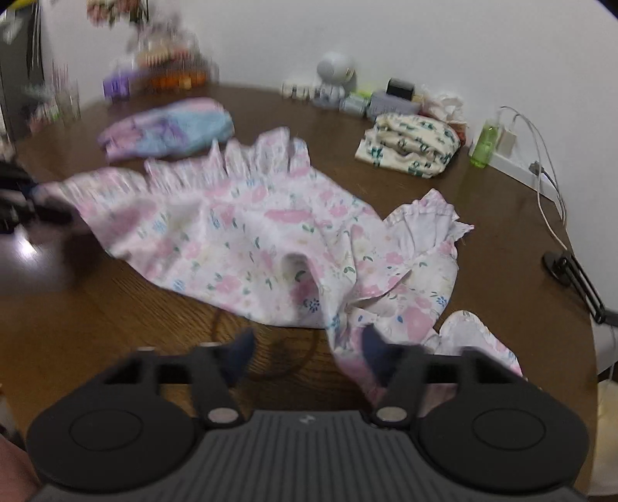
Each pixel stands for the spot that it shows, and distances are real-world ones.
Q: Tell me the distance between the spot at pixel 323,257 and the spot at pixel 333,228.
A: Taking depth into account, the spot at pixel 323,257 and the spot at pixel 333,228 are 9.8 centimetres apart.
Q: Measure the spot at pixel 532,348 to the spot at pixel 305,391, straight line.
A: From the spot at pixel 532,348 to the spot at pixel 305,391 it is 21.5 centimetres.
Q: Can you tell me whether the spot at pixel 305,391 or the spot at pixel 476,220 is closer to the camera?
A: Of the spot at pixel 305,391 and the spot at pixel 476,220, the one in front from the camera's view is the spot at pixel 305,391.
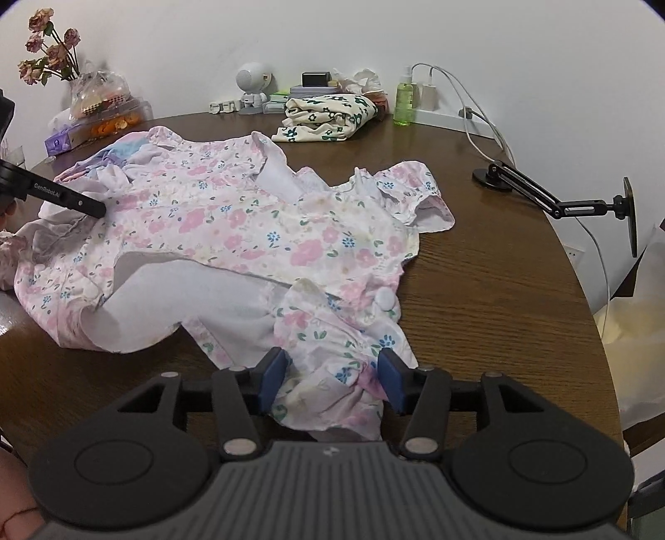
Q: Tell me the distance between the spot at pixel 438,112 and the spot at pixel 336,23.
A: Taking depth into account, the spot at pixel 438,112 and the spot at pixel 336,23 are 30.5 centimetres apart.
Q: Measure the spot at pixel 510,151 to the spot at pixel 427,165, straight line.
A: From the spot at pixel 510,151 to the spot at pixel 427,165 it is 34.1 centimetres.
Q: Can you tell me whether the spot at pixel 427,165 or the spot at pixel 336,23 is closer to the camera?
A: Of the spot at pixel 427,165 and the spot at pixel 336,23, the one in front from the camera's view is the spot at pixel 427,165.
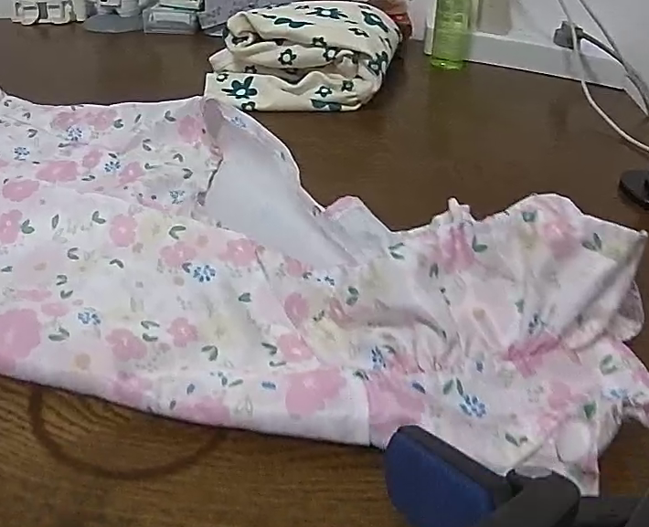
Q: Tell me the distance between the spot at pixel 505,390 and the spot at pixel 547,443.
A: Taking depth into account, the spot at pixel 505,390 and the spot at pixel 547,443 are 2.8 centimetres apart.
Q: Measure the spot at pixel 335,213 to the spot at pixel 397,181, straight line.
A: From the spot at pixel 335,213 to the spot at pixel 397,181 it is 10.8 centimetres.
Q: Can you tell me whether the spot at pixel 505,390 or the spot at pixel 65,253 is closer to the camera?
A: Of the spot at pixel 505,390 and the spot at pixel 65,253, the one in front from the camera's view is the spot at pixel 505,390.
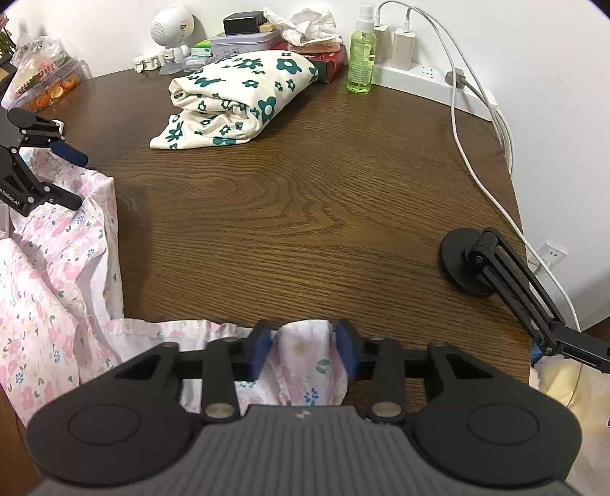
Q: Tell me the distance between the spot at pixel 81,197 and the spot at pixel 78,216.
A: Taking depth into account, the spot at pixel 81,197 and the spot at pixel 78,216 are 2.2 centimetres apart.
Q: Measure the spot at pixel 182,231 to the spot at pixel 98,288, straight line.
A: From the spot at pixel 182,231 to the spot at pixel 98,288 it is 8.1 centimetres.
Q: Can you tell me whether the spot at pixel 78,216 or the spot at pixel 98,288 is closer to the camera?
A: Of the spot at pixel 78,216 and the spot at pixel 98,288, the one in front from the camera's view is the spot at pixel 98,288.
